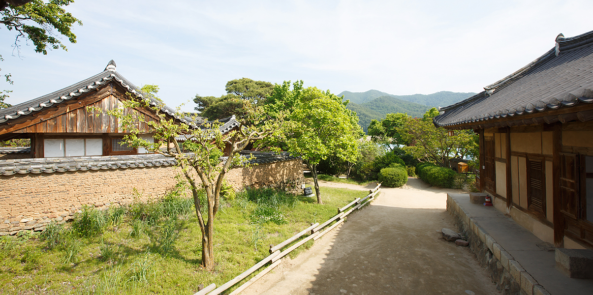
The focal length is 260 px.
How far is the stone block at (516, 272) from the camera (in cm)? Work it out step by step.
Endpoints: (509, 259), (519, 281)
Physical size ≈ 43.8 cm
Apparent size = √((519 - 509)² + (281 - 259)²) = 24 px
Distance from the camera = focal length · physical size / apparent size = 260 · 43.8 / 24 = 474.5 cm
